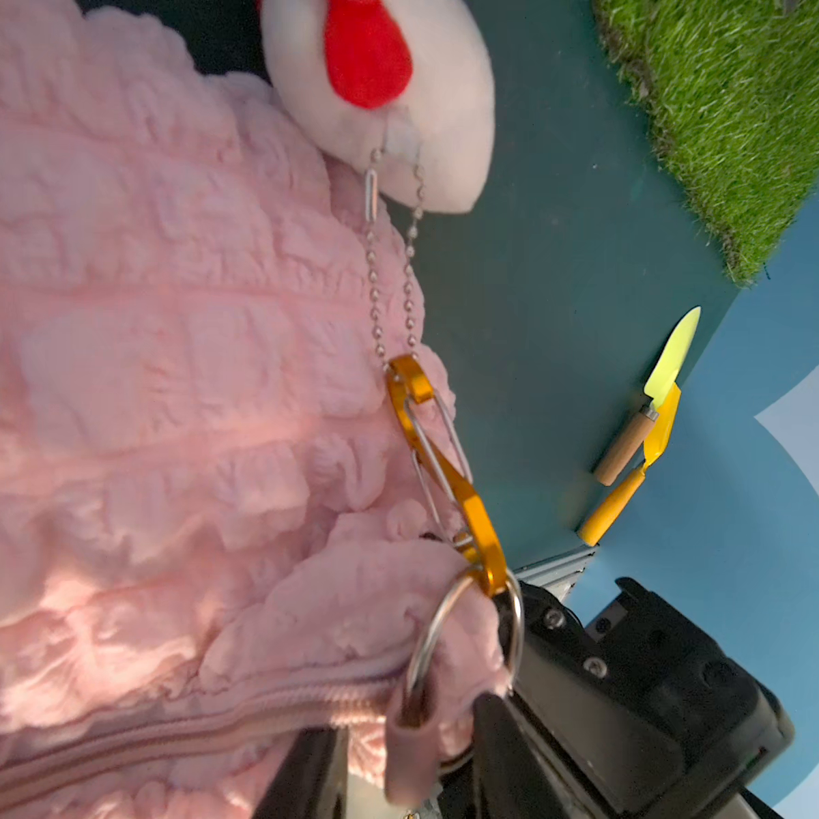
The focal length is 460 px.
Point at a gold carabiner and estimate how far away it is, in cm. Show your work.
Location: (476, 541)
Opposite edges: (400, 356), (492, 595)
Size in pixels = sqrt((492 - 400)^2 + (595 - 356)^2) = 256 px
Physical size: about 6.1 cm
Depth = focal length * physical size / size in pixels = 460 * 6.1 / 256 = 11.0 cm
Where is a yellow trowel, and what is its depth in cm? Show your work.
Location: (599, 521)
Opposite edges: (587, 543), (679, 401)
Size in pixels = sqrt((679 - 587)^2 + (543 - 401)^2) = 169 px
Physical size: about 19.4 cm
Depth = focal length * physical size / size in pixels = 460 * 19.4 / 169 = 52.8 cm
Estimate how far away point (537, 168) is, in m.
0.22
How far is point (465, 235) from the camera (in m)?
0.22
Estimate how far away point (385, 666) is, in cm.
8.8
